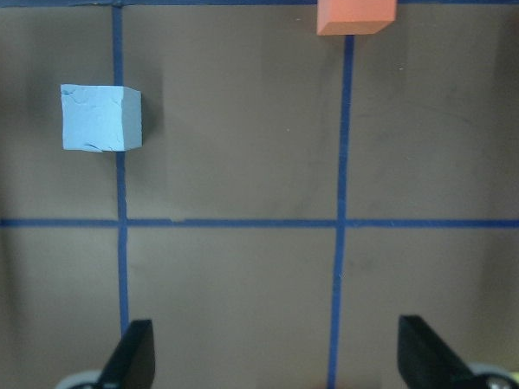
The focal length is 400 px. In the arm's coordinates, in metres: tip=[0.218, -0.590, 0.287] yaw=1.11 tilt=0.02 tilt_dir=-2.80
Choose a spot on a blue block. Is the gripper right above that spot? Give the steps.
Blue block: at (101, 115)
Where the gripper would land: (259, 208)
Gap right in the image ≈ -0.146 m
Gap up in the image ≈ 0.101 m
Image right, in the arm's axes = (cos(yaw), sin(yaw)) = (cos(1.11), sin(1.11)) = (0.445, 0.896)
Image up, in the arm's axes = (-sin(yaw), cos(yaw)) = (-0.896, 0.445)
Move = gap right * image right + gap up * image up = -0.146 * (0.445, 0.896) + 0.101 * (-0.896, 0.445) = (-0.155, -0.086) m
Goal = tip + move = (0.218, -0.590) + (-0.155, -0.086) = (0.063, -0.676) m
Length of the move = sqrt((-0.155)^2 + (-0.086)^2) = 0.177 m
Lined up (within 0.02 m)? 0.177 >= 0.02, so no
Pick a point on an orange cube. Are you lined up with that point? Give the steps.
Orange cube: at (358, 3)
Where the gripper would land: (259, 208)
Gap right in the image ≈ 0.090 m
Gap up in the image ≈ 0.193 m
Image right, in the arm's axes = (cos(yaw), sin(yaw)) = (cos(1.11), sin(1.11)) = (0.445, 0.896)
Image up, in the arm's axes = (-sin(yaw), cos(yaw)) = (-0.896, 0.445)
Move = gap right * image right + gap up * image up = 0.090 * (0.445, 0.896) + 0.193 * (-0.896, 0.445) = (-0.133, 0.167) m
Goal = tip + move = (0.218, -0.590) + (-0.133, 0.167) = (0.085, -0.423) m
Length of the move = sqrt((-0.133)^2 + 0.167^2) = 0.213 m
Lined up (within 0.02 m)? 0.213 >= 0.02, so no
